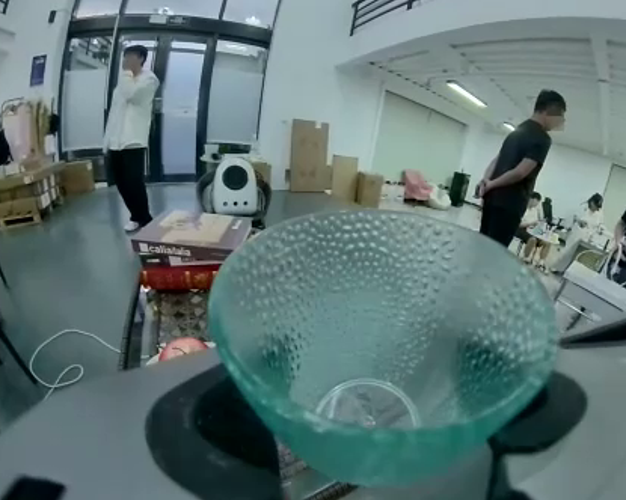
is the surface at (287, 124) behind the surface at (501, 41) depth-wise Answer: yes
Where along the depth axis is the surface at (567, 137), counting from the camera? Use centimetres. Round it. Write numbers in words. Answer: two hundred sixty-three centimetres
Please tell me the depth of the surface at (549, 256) as seen from the camera. Use centimetres. Round it. Write numbers in words. Answer: two hundred forty-six centimetres
What depth would a depth sensor at the camera report for the surface at (217, 249)? Use centimetres. Round it. Write numbers in words. Answer: forty-seven centimetres
In this image, which is closer: the surface at (273, 214) or the surface at (411, 164)? Answer: the surface at (273, 214)
